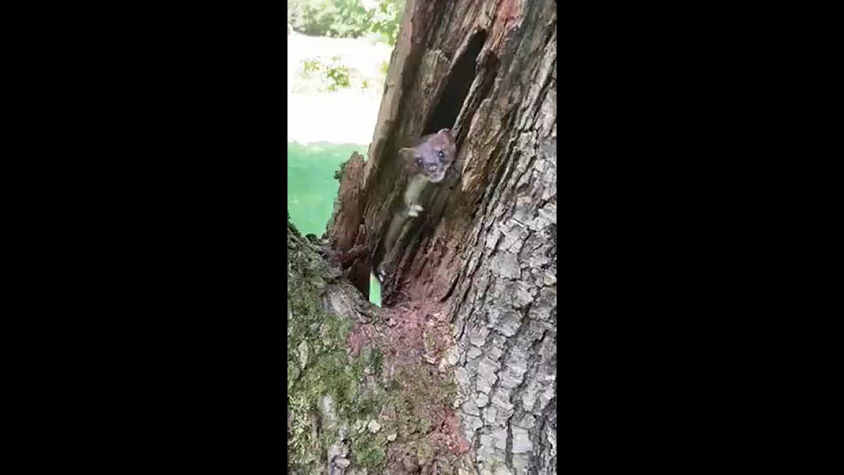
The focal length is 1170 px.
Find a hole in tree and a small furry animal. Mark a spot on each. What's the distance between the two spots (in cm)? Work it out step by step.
Hole in tree: pixel (456, 86), depth ≈ 126.3 cm
Small furry animal: pixel (422, 174), depth ≈ 128.3 cm
Gap in the image plane ≈ 10.1 cm
Depth gap = 128.3 − 126.3 = 2.0 cm
Straight-line distance = √(gap in the image plane² + depth gap²) = √(10.1² + 2.0²) = 10.3 cm
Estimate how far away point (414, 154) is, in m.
1.281
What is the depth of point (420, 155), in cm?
127.8
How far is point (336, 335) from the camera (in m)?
1.257
